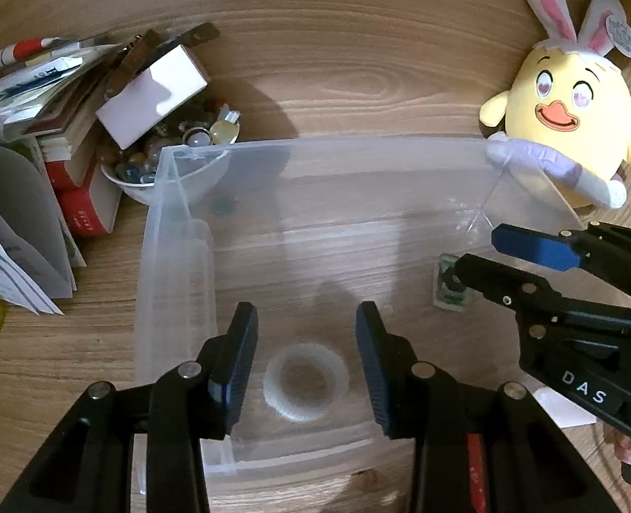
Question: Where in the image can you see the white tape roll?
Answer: [305, 388]

